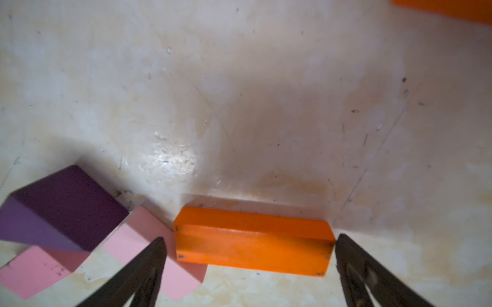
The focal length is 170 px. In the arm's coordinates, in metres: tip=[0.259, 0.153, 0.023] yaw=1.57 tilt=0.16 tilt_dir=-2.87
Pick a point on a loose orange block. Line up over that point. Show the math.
Loose orange block: at (252, 244)
Spot straight below the gripper: (246, 247)
Offset right in the picture ≈ 0.003 m
Offset up in the picture ≈ 0.002 m
Picture right, in the arm's axes = (cos(yaw), sin(yaw)) = (cos(1.57), sin(1.57)) = (0.001, 1.000)
Picture up, in the arm's axes = (-sin(yaw), cos(yaw)) = (-1.000, 0.001)
Move = offset right · picture right + offset up · picture up = 0.003 · (0.001, 1.000) + 0.002 · (-1.000, 0.001) = (-0.002, 0.003) m
Goal = tip + move = (0.259, 0.153) + (-0.002, 0.003) = (0.257, 0.156) m
Length of the move = √((-0.002)² + 0.003²) = 0.004 m
Lined up already (within 0.02 m)? 0.004 < 0.02, so yes
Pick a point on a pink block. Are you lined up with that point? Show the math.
Pink block: at (176, 279)
Spot straight below the gripper: (246, 247)
Offset right in the picture ≈ -0.046 m
Offset up in the picture ≈ -0.029 m
Picture right, in the arm's axes = (cos(yaw), sin(yaw)) = (cos(1.57), sin(1.57)) = (0.001, 1.000)
Picture up, in the arm's axes = (-sin(yaw), cos(yaw)) = (-1.000, 0.001)
Move = offset right · picture right + offset up · picture up = -0.046 · (0.001, 1.000) + (-0.029) · (-1.000, 0.001) = (0.029, -0.046) m
Goal = tip + move = (0.259, 0.153) + (0.029, -0.046) = (0.288, 0.107) m
Length of the move = √(0.029² + (-0.046)²) = 0.054 m
Lined up (within 0.02 m)? 0.054 ≥ 0.02, so no
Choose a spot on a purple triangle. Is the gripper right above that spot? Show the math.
Purple triangle: at (61, 207)
Spot straight below the gripper: (246, 247)
Offset right in the picture ≈ -0.095 m
Offset up in the picture ≈ 0.025 m
Picture right, in the arm's axes = (cos(yaw), sin(yaw)) = (cos(1.57), sin(1.57)) = (0.001, 1.000)
Picture up, in the arm's axes = (-sin(yaw), cos(yaw)) = (-1.000, 0.001)
Move = offset right · picture right + offset up · picture up = -0.095 · (0.001, 1.000) + 0.025 · (-1.000, 0.001) = (-0.025, -0.095) m
Goal = tip + move = (0.259, 0.153) + (-0.025, -0.095) = (0.234, 0.058) m
Length of the move = √((-0.025)² + (-0.095)²) = 0.098 m
Lined up (within 0.02 m)? 0.098 ≥ 0.02, so no
